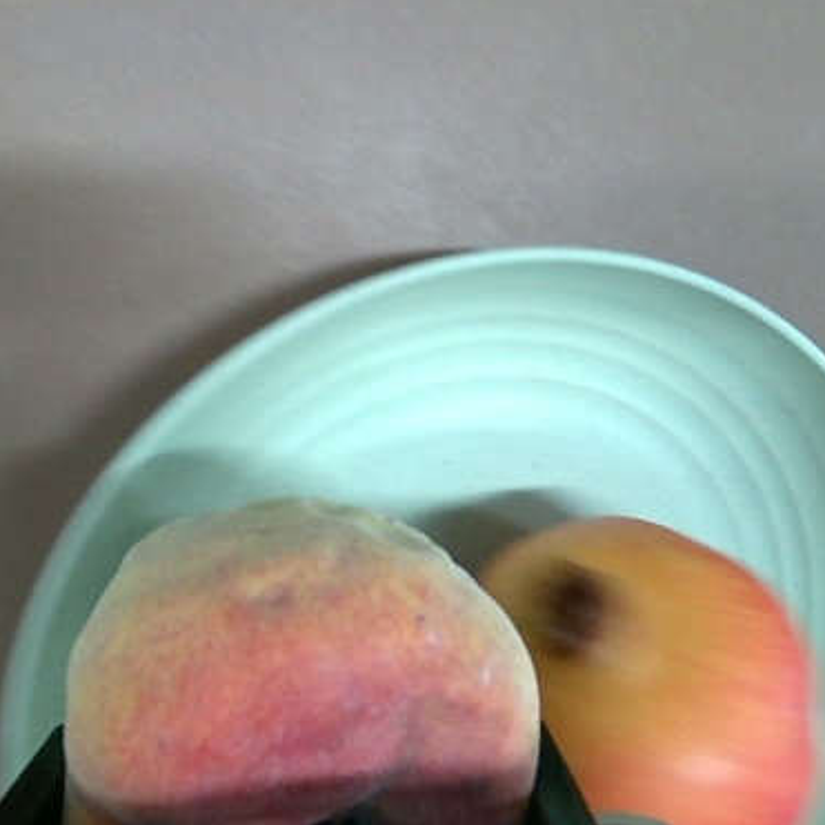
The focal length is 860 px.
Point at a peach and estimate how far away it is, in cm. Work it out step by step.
Location: (292, 668)
Opposite edges: (65, 733), (537, 733)
Size in pixels = 537 - 65 = 472 px
Physical size ≈ 6.5 cm
Depth = focal length * physical size / size in pixels = 860 * 6.5 / 472 = 11.8 cm
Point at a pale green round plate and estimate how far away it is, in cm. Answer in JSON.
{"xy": [483, 396], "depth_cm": 20.1}
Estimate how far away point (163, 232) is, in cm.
18.2
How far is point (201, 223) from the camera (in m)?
0.184
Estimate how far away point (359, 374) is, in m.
0.190
